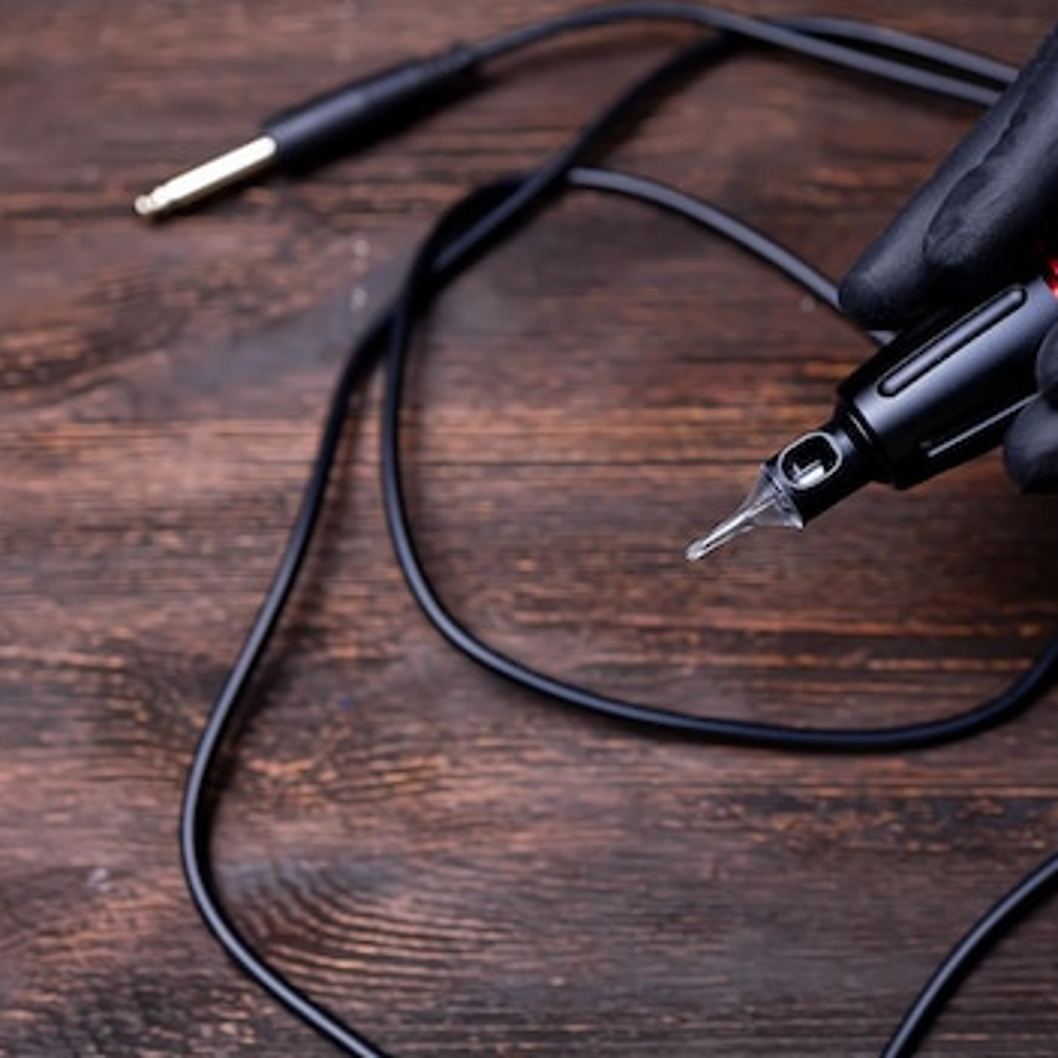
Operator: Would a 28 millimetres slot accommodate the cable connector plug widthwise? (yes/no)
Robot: Yes
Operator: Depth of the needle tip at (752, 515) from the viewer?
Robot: 474 millimetres or so.
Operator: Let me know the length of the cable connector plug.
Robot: It's about 68 millimetres long.
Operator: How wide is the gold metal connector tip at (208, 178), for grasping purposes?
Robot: Around 6 millimetres across.
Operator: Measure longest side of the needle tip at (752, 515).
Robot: I make the needle tip at (752, 515) about 18 millimetres.
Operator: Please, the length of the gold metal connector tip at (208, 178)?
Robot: Best guess, 27 millimetres.
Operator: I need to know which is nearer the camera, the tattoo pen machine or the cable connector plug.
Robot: That's the tattoo pen machine.
